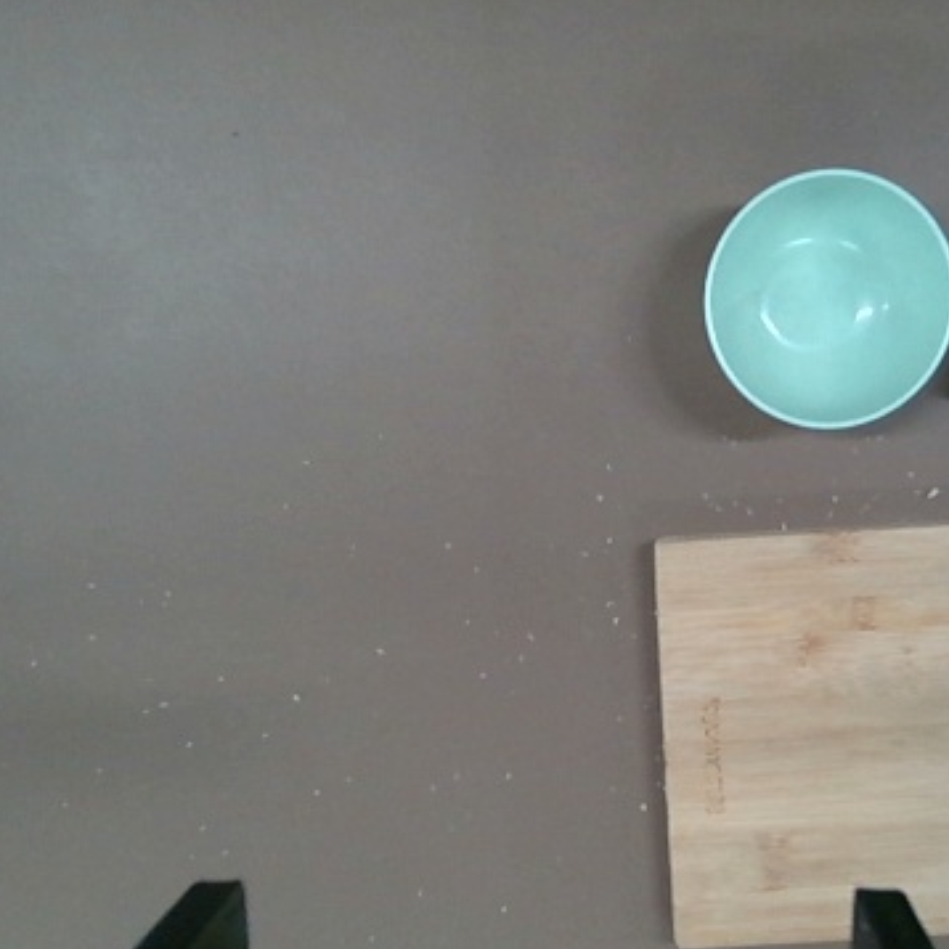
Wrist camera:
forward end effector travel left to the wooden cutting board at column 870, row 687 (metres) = 0.385
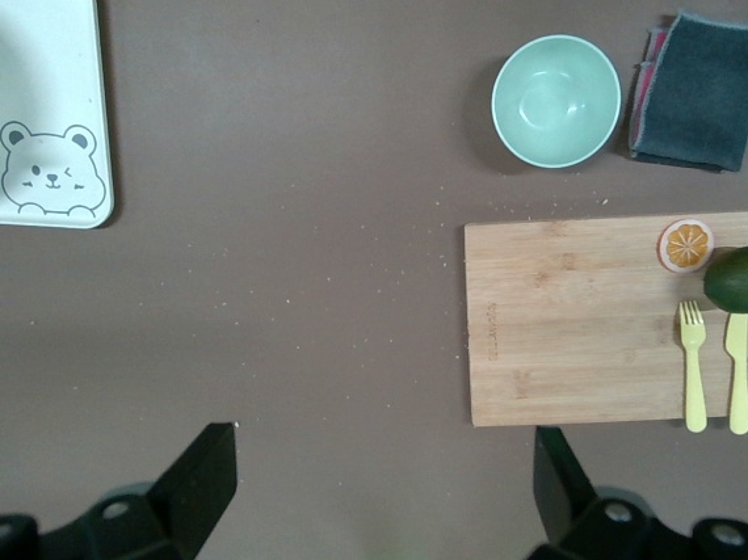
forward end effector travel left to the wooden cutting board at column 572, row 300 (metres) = 0.383
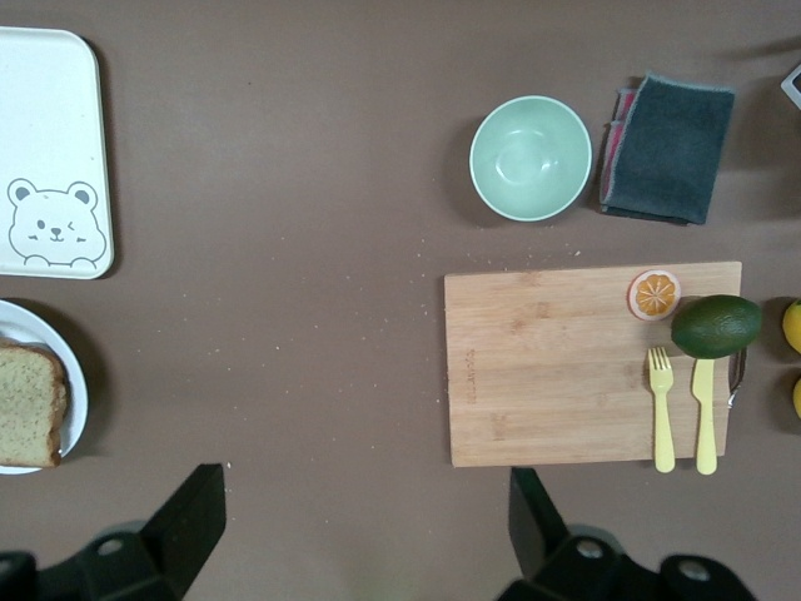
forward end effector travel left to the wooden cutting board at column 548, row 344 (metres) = 0.387
